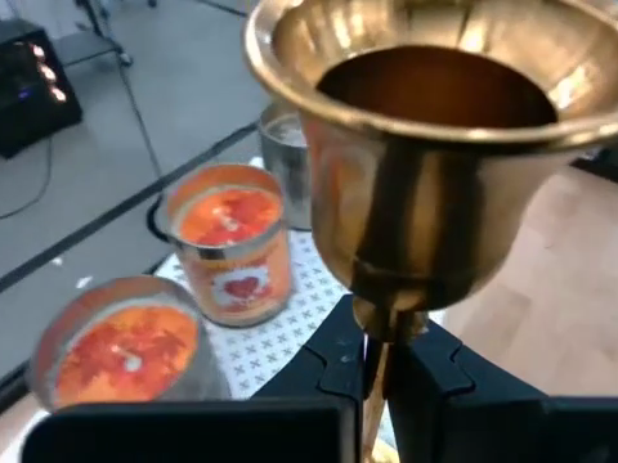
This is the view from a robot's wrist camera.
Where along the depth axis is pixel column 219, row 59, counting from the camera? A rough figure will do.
The camera is 2.76 m from pixel column 219, row 59.

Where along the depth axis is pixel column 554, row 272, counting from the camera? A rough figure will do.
The camera is 0.49 m from pixel column 554, row 272.

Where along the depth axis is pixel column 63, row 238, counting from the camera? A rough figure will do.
The camera is 1.74 m from pixel column 63, row 238.

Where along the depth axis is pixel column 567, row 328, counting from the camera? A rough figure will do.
The camera is 0.44 m from pixel column 567, row 328.

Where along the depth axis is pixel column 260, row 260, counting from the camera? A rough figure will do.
The camera is 0.25 m from pixel column 260, row 260.

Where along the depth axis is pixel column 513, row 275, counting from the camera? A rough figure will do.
The camera is 0.49 m from pixel column 513, row 275.

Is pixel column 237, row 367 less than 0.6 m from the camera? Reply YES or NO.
YES

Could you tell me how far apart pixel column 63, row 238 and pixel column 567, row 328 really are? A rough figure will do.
Around 1.83 m.

